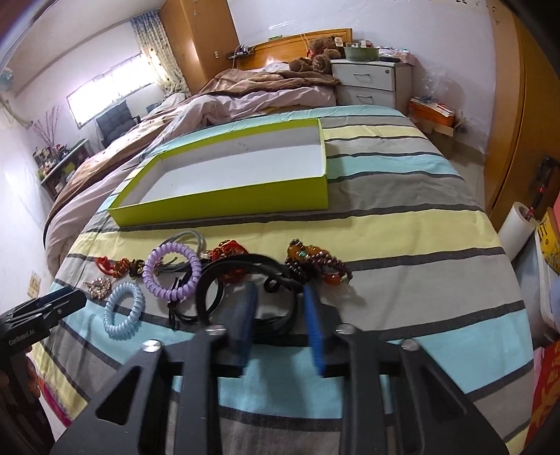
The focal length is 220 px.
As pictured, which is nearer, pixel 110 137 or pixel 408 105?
pixel 408 105

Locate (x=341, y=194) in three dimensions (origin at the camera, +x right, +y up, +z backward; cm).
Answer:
(5.8, 3.8, -19.1)

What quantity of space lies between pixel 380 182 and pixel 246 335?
0.183 metres

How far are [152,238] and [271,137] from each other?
204 mm

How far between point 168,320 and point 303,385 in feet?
0.344

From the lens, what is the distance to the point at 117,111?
1735mm

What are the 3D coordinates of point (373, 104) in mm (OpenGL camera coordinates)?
(542, 741, -972)

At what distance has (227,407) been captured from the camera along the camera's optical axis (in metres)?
0.090

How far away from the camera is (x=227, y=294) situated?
0.475ft

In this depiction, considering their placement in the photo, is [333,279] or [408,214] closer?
[333,279]

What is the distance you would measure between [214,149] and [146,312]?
0.252 metres

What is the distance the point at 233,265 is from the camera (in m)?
0.126

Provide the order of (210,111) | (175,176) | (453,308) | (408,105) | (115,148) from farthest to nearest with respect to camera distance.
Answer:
(115,148), (408,105), (210,111), (175,176), (453,308)

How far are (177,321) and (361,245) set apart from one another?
0.145 meters

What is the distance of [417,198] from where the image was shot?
16.6 centimetres

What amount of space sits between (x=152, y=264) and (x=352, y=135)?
0.959 ft

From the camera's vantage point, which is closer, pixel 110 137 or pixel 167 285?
pixel 167 285

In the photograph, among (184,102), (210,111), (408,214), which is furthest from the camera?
(184,102)

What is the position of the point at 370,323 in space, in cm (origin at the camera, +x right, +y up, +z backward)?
(5.4, -5.2, -11.1)

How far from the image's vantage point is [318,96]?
986 mm

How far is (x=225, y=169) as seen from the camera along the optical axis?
272 millimetres

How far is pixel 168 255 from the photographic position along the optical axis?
0.604 feet

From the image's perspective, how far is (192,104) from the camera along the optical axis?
2.302 ft
